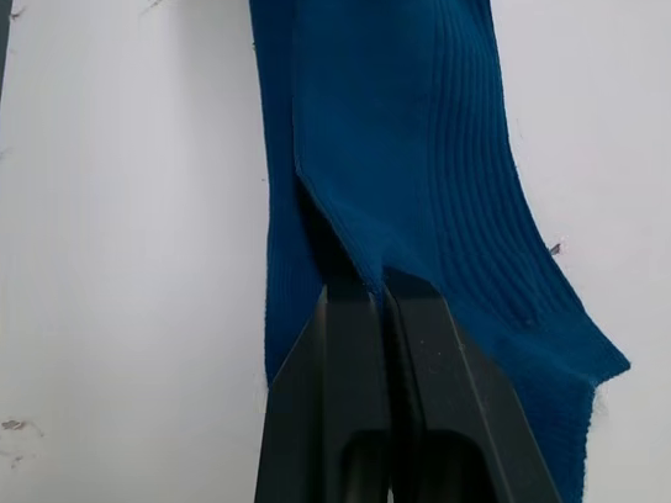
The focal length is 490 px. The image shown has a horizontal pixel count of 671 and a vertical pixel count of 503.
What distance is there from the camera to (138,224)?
0.120 m

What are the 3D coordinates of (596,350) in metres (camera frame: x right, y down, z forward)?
(0.071, 0.027, 0.133)

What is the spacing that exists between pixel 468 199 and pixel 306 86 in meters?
0.057

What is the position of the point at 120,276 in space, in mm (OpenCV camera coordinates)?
(-51, 6, 114)

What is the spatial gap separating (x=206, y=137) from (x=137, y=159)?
1.9 centimetres

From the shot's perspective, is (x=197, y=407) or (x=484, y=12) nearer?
(x=197, y=407)

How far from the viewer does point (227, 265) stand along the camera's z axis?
12.1 cm

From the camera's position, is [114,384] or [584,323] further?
[584,323]

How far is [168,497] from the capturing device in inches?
4.00

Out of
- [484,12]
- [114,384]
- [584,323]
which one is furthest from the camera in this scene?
[484,12]

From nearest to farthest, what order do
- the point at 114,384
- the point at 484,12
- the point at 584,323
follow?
the point at 114,384 < the point at 584,323 < the point at 484,12

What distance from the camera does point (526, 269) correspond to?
13.8cm

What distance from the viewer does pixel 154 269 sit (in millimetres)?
117

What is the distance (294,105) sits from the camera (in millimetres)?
134

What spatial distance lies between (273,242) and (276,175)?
0.019 meters

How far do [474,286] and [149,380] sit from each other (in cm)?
8.5

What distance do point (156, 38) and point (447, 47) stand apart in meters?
0.089

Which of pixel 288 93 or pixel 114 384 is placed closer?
pixel 114 384

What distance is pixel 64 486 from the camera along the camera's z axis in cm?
9.8

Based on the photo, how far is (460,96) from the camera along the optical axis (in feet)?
0.493

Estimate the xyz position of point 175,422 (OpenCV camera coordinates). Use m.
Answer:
(-0.035, 0.038, 0.107)

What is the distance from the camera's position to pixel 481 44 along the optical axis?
16.4 centimetres

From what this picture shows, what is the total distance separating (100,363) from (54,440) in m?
0.017
